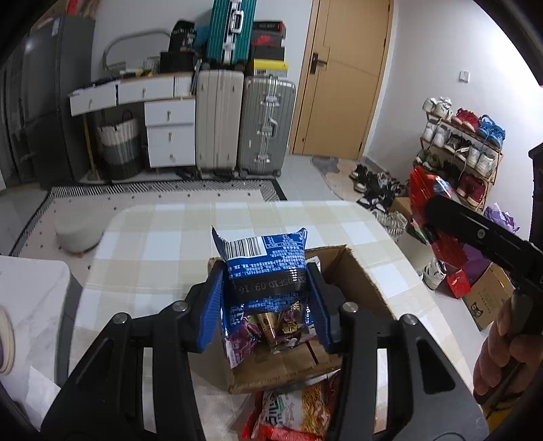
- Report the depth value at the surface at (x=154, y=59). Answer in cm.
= 100.9
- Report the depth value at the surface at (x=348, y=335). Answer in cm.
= 6.4
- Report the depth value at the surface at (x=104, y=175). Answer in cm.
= 126.8
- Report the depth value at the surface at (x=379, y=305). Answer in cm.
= 22.5
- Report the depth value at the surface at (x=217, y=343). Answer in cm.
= 24.7
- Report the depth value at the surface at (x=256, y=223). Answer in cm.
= 47.8
